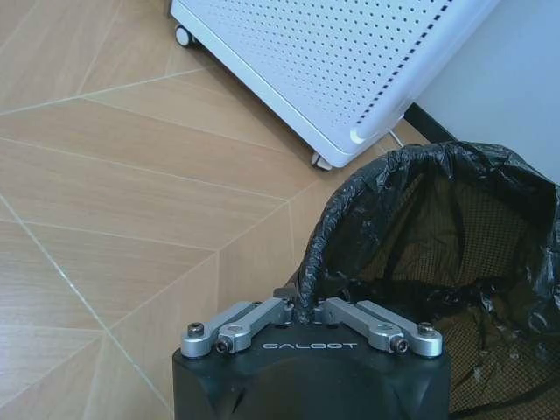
The image puts point (420,67) at a depth of 56.0 centimeters.
The image puts point (287,192) at a depth of 72.1 centimeters.
The image puts point (329,136) at a depth of 69.9 centimeters.
